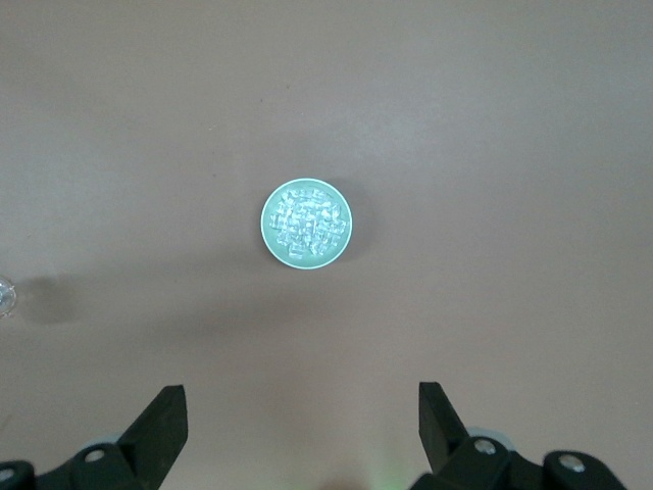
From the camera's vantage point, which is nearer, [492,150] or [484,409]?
[492,150]

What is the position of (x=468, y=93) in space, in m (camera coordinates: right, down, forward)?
(0.214, -0.234, 0.601)

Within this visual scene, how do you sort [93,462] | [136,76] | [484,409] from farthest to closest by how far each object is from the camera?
[484,409] → [136,76] → [93,462]

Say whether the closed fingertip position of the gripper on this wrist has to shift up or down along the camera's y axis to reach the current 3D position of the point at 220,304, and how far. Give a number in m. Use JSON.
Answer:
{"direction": "down", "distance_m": 0.037}

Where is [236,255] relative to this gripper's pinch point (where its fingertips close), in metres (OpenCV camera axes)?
(-0.140, -0.045, 0.481)

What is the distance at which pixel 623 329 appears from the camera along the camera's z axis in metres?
0.661

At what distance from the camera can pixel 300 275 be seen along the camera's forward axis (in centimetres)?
64.9

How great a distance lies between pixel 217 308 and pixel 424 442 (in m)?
0.566

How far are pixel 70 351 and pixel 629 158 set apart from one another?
38.27 inches

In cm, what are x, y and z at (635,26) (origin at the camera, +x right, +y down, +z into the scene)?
(45.4, -32.7, 58.3)

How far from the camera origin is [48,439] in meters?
0.702

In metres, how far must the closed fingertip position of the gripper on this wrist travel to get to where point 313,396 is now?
0.559

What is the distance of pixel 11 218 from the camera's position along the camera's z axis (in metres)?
0.637

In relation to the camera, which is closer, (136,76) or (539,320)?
(136,76)

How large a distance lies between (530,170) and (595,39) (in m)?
0.211

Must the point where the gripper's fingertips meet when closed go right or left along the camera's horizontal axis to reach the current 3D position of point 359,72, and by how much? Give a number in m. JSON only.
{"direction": "right", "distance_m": 0.058}

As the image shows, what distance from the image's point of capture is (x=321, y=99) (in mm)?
604

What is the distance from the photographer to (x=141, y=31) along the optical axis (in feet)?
1.930

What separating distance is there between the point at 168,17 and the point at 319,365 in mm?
597

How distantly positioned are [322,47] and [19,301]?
64.9 cm

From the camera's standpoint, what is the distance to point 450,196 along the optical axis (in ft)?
2.055

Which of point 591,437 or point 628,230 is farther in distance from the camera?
point 591,437

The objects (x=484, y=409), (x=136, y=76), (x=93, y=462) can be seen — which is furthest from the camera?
(x=484, y=409)

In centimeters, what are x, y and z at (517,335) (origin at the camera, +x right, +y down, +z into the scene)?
(32.0, 15.0, 66.4)

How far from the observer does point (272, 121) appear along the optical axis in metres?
0.610

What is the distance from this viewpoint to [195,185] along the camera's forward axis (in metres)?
0.627

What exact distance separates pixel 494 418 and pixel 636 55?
2.040 feet
